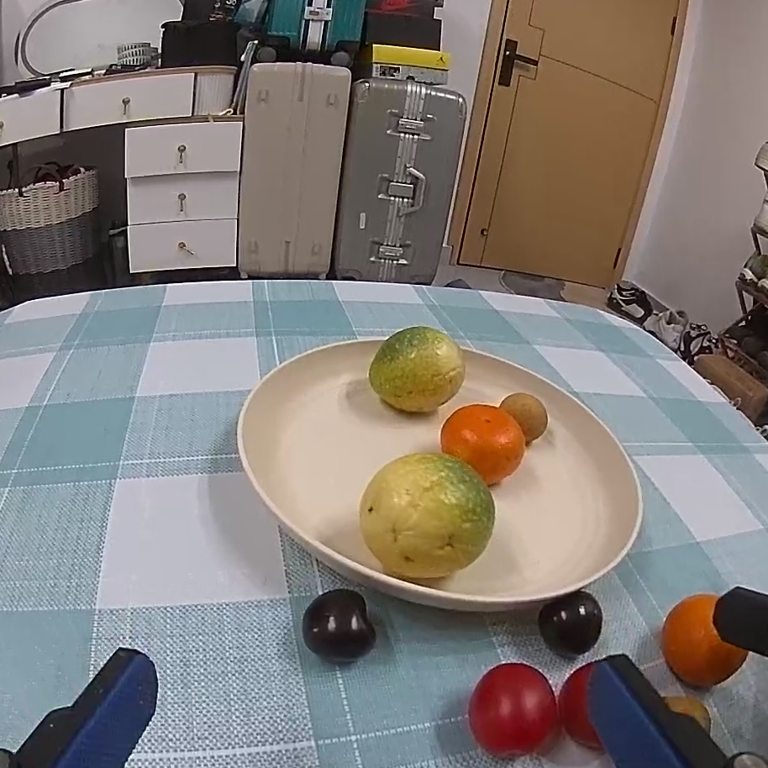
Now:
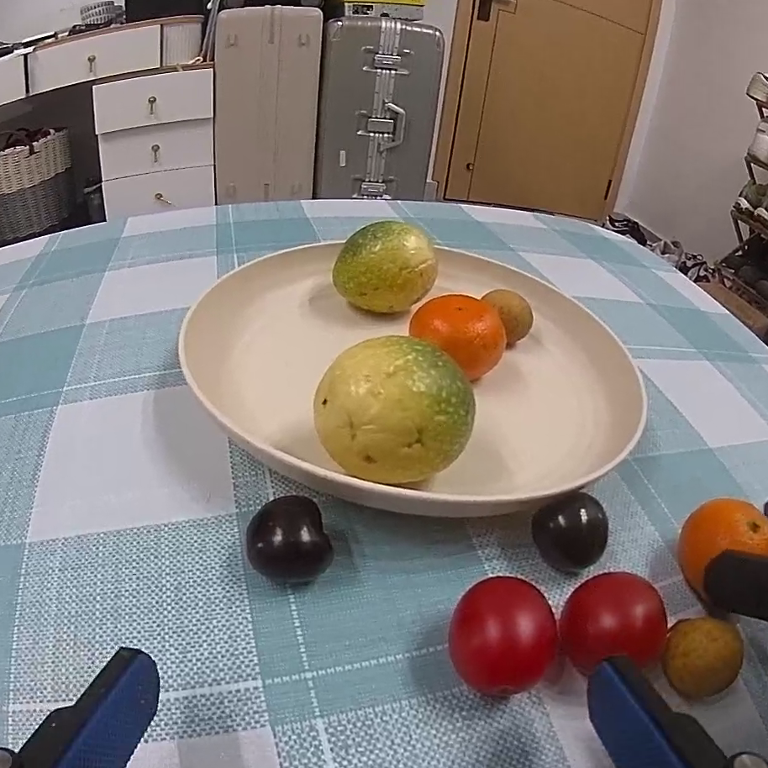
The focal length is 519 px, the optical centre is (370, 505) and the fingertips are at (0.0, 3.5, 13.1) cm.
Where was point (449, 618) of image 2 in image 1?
[469, 695]
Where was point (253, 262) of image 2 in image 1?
[297, 356]
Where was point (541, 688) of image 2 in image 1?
[542, 753]
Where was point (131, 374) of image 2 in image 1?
[184, 455]
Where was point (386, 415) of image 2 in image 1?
[424, 523]
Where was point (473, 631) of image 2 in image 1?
[488, 705]
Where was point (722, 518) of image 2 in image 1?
[700, 612]
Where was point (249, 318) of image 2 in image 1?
[294, 412]
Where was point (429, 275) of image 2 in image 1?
[457, 380]
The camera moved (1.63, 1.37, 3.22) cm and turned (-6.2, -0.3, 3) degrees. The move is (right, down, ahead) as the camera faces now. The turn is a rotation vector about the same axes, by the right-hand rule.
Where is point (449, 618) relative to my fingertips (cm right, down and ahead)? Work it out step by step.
In image 1: (469, 695)
Lens distortion: too large to triangulate
Estimated depth ≈ 15.9 cm
Right of the camera ≈ 2.5 cm
Down from the camera ≈ 3.6 cm
Offset = (right, down, depth) − fingertips = (2.5, 3.6, 15.9) − (0.0, 3.5, 13.1) = (2.5, 0.1, 2.8) cm
Would closing now pinch that exact spot? no
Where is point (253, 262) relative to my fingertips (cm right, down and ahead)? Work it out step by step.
In image 1: (297, 356)
Lens distortion: too large to triangulate
Estimated depth ≈ 24.9 cm
Right of the camera ≈ -6.2 cm
Down from the camera ≈ -12.9 cm
Offset = (right, down, depth) − fingertips = (-6.2, -12.9, 24.9) − (0.0, 3.5, 13.1) = (-6.2, -16.4, 11.8) cm
Would closing now pinch that exact spot? no
